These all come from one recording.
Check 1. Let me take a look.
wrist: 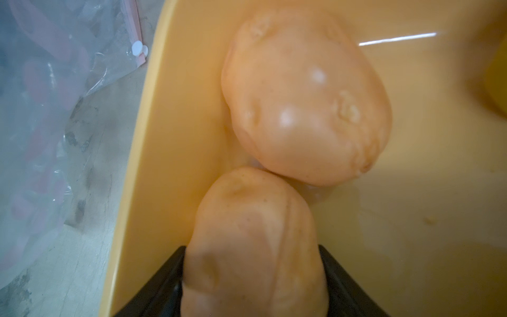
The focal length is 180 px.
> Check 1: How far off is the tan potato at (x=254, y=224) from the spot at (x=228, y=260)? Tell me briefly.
About 15 mm.
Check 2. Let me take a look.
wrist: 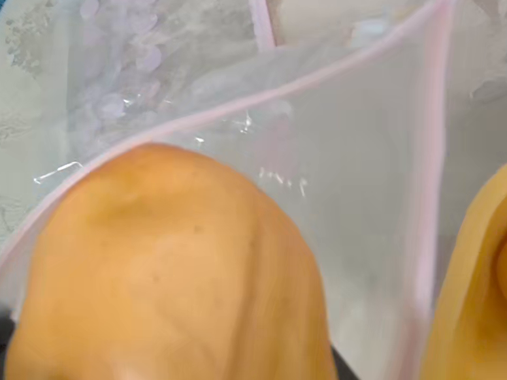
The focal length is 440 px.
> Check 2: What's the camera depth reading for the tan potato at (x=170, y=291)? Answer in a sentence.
It's roughly 77 mm from the lens.
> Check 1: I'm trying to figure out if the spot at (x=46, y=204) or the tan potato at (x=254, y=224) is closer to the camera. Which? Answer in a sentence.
The tan potato at (x=254, y=224) is in front.
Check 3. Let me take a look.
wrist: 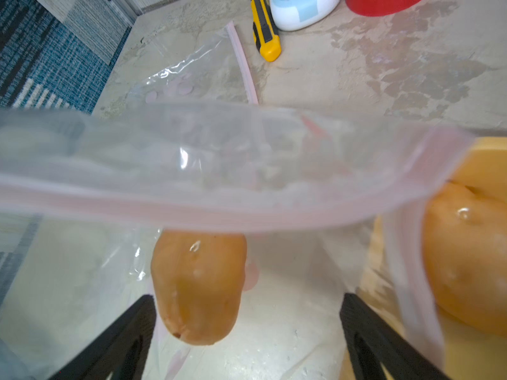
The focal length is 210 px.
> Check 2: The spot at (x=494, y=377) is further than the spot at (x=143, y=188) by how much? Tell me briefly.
By about 153 mm.
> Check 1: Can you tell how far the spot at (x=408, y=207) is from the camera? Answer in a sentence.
It's roughly 94 mm from the lens.
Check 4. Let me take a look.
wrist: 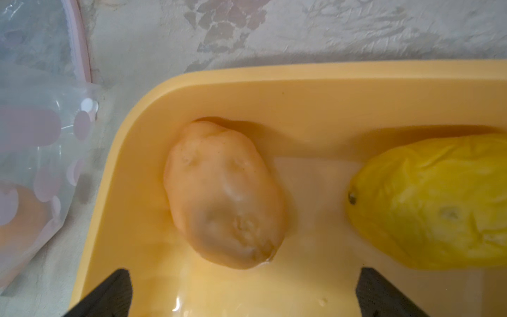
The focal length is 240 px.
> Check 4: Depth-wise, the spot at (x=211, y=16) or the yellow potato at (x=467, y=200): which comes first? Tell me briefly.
The yellow potato at (x=467, y=200), by the look of it.
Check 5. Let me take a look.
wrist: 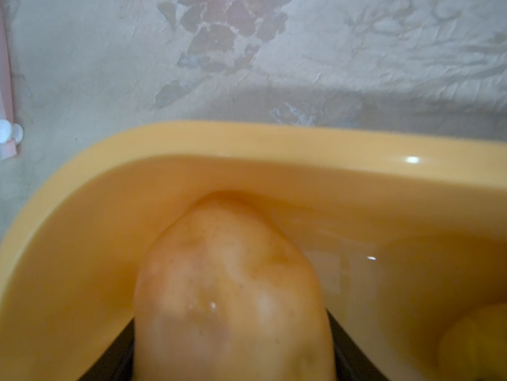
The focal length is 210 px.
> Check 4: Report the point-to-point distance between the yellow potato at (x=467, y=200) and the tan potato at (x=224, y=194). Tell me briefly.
Close to 108 mm.
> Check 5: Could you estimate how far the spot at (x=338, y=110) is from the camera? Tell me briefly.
Looks like 123 mm.
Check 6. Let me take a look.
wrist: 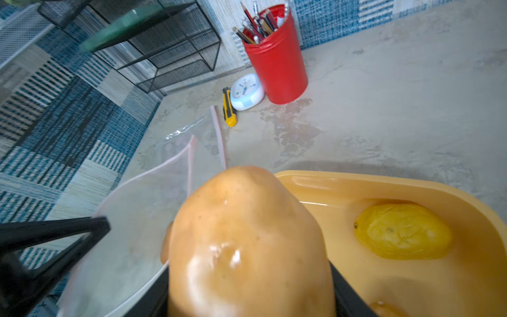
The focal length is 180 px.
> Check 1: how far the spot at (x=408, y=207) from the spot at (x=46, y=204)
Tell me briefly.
About 405 mm, straight-line.
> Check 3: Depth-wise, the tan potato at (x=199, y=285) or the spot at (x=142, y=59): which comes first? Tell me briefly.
The tan potato at (x=199, y=285), by the look of it.
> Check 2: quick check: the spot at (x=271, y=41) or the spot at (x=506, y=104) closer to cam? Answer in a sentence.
The spot at (x=506, y=104) is closest.
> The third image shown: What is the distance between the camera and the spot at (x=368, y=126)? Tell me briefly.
233 mm, roughly.
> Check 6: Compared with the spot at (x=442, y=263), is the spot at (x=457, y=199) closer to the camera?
yep
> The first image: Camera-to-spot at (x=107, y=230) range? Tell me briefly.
Maybe 194 mm.
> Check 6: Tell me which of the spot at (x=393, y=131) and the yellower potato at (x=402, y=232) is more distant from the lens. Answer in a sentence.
I'd go with the spot at (x=393, y=131).
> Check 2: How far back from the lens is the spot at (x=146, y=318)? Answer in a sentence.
That's 75 mm.
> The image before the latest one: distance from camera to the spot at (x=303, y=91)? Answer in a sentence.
Its depth is about 127 mm.
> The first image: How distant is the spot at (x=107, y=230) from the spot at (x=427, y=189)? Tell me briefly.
Approximately 274 mm.
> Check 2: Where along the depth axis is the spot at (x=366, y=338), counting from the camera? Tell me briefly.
Approximately 269 mm.
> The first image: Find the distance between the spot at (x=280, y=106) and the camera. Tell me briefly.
Roughly 69 mm from the viewpoint.
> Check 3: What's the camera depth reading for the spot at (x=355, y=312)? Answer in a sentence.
Its depth is about 86 mm.
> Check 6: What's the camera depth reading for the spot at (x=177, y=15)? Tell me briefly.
Roughly 527 mm.
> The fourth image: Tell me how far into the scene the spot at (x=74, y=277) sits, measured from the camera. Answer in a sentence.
The spot at (x=74, y=277) sits about 219 mm away.
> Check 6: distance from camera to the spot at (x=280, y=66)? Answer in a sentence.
I'd estimate 370 mm.
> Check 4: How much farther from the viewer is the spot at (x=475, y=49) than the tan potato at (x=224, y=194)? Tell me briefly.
Close to 30 mm.
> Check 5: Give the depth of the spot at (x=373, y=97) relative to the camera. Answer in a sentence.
It's roughly 123 mm from the lens.
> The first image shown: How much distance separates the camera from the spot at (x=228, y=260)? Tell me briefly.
About 66 mm from the camera.
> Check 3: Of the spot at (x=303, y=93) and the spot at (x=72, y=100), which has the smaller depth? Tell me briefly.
the spot at (x=303, y=93)
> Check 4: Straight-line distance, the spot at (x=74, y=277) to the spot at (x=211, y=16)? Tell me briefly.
Around 268 mm, point to point.
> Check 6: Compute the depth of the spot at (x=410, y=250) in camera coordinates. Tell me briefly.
Somewhere near 192 mm.
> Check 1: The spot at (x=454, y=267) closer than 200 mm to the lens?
yep
